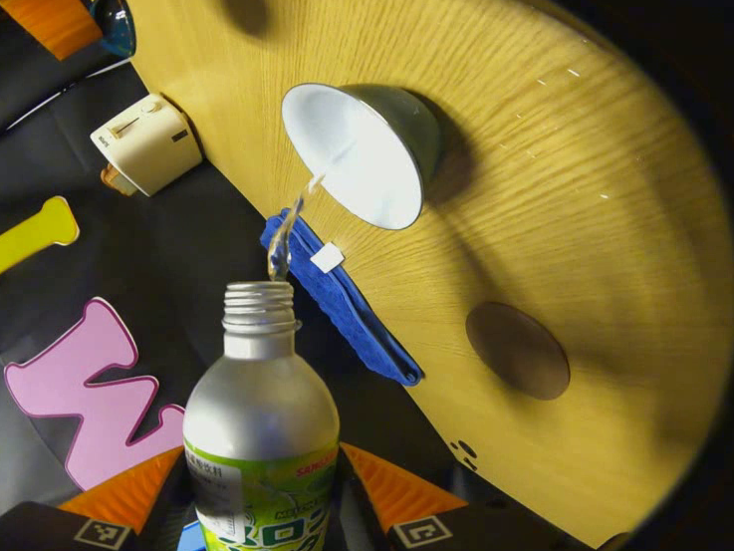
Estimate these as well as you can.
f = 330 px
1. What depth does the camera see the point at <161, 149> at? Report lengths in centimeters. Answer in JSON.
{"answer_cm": 40.9}
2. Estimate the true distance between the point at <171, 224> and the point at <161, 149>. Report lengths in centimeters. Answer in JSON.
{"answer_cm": 15.2}
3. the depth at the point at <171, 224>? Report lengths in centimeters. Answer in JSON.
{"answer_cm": 45.6}
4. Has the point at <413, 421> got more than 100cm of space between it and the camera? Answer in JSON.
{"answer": false}
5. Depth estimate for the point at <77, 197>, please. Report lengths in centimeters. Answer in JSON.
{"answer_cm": 40.2}
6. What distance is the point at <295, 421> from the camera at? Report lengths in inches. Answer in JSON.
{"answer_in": 3.6}
